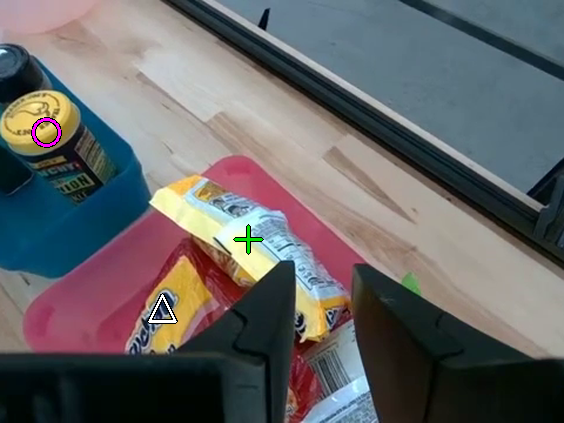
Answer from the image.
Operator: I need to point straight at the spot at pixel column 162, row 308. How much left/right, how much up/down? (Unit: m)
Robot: Translate 0.083 meters to the left and 0.070 meters down.
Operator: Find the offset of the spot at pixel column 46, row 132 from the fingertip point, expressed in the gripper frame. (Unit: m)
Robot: The fingertips need to go 0.171 meters to the left, 0.019 meters up and 0.155 meters forward.
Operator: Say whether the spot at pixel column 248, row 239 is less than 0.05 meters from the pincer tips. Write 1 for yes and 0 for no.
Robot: 0
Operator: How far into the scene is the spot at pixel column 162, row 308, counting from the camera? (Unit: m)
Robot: 0.216 meters or so.
